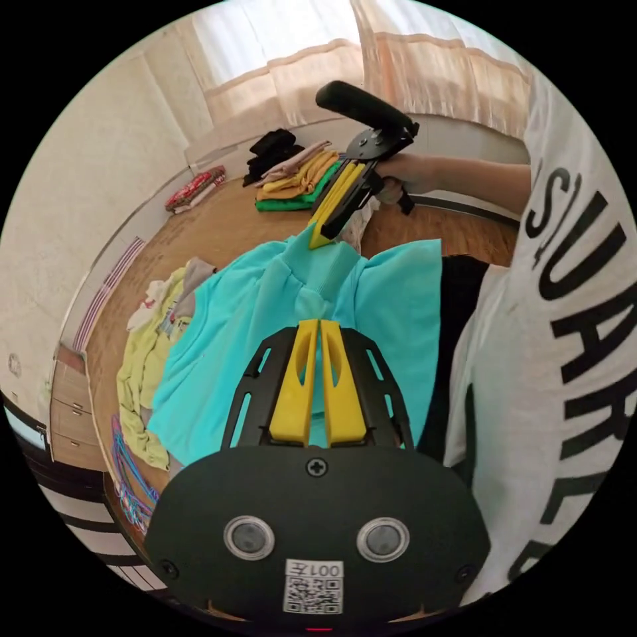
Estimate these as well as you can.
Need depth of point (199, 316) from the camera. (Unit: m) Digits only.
0.510
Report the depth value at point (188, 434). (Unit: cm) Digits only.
33.3
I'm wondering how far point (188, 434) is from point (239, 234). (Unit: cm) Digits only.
86.9
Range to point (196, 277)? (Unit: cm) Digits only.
61.1
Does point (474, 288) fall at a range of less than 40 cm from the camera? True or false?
True.
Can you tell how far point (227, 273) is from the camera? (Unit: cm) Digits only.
55.5
